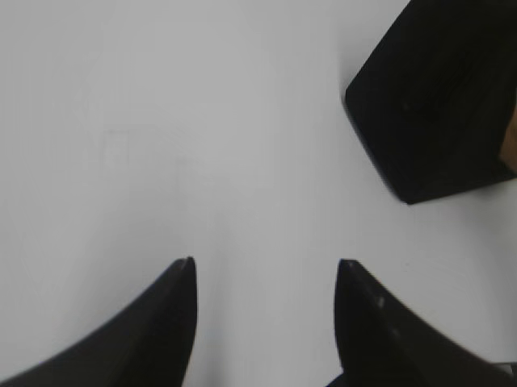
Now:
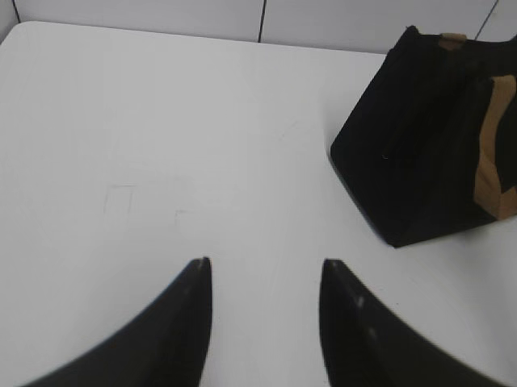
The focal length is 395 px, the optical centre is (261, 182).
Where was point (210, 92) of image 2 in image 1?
[214, 26]
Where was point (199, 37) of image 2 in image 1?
out of view
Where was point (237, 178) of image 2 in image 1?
[242, 127]
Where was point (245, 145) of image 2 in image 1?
[252, 89]
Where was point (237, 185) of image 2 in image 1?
[243, 135]
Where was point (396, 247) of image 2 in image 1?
[409, 204]
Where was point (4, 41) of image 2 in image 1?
out of view
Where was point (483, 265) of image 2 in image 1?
[501, 224]
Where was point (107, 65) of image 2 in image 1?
out of view
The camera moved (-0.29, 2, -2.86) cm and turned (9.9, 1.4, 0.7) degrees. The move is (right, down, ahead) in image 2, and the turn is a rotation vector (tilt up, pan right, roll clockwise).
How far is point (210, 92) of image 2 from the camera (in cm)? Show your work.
Same point in image 1: (214, 26)
Lens distortion: small
Corrected for the turn = (214, 26) rotated by (-9.9, -1.4, -0.7) degrees = (205, 101)
Disparity in y = 101 - 92 = 9 px, too small to triangulate
Estimated depth ≈ 59.3 cm
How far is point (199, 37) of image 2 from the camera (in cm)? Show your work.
Same point in image 1: out of view, so can't triangulate
Estimated depth ≈ 69.9 cm
